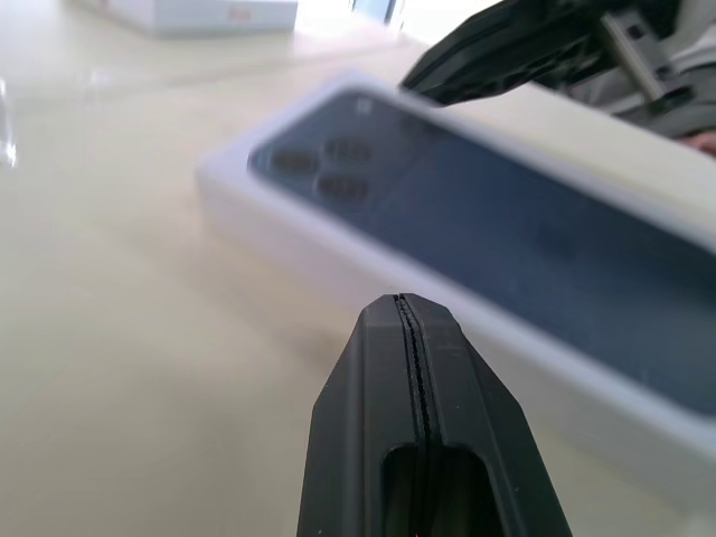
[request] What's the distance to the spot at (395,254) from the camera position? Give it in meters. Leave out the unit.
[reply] 0.113
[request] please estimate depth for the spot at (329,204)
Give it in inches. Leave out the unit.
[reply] 4.8
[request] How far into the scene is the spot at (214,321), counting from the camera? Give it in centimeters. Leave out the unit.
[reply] 12.0
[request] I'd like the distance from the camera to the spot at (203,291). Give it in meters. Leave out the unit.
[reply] 0.127
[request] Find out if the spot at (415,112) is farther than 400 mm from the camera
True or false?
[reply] False
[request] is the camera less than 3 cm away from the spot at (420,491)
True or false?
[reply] False
